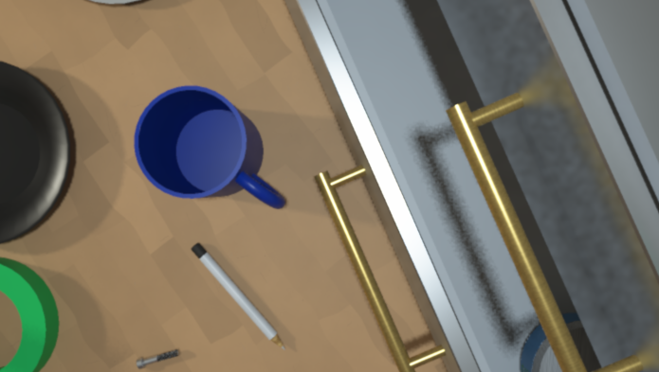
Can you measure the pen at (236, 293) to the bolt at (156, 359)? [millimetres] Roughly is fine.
approximately 87 mm
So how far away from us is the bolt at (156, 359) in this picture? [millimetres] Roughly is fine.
approximately 494 mm
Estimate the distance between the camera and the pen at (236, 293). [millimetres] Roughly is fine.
approximately 493 mm
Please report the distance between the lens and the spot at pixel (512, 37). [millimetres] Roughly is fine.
approximately 274 mm
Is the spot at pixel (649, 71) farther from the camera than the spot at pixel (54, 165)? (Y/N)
N
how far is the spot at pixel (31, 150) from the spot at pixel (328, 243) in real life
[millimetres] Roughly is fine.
approximately 266 mm
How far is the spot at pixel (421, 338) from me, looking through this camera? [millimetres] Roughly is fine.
approximately 502 mm
